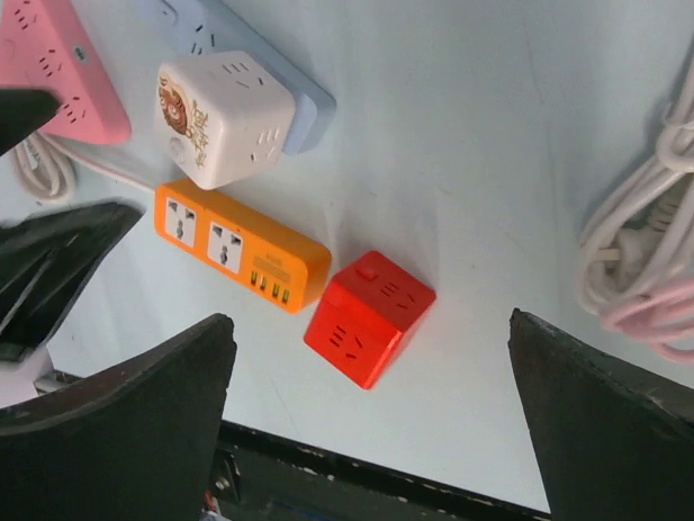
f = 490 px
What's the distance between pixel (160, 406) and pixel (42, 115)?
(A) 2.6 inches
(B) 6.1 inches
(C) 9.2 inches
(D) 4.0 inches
(C) 9.2 inches
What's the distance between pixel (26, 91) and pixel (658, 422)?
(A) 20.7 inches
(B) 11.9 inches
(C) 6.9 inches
(B) 11.9 inches
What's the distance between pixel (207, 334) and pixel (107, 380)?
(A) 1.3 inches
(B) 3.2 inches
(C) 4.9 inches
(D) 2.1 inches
(A) 1.3 inches
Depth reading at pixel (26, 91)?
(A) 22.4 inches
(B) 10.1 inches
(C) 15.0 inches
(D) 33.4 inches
(B) 10.1 inches
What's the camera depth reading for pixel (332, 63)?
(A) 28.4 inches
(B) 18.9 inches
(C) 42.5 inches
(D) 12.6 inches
(D) 12.6 inches
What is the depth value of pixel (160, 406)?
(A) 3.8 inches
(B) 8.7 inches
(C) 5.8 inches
(A) 3.8 inches
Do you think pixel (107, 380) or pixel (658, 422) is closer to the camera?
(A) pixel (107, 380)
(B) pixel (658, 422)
(B) pixel (658, 422)
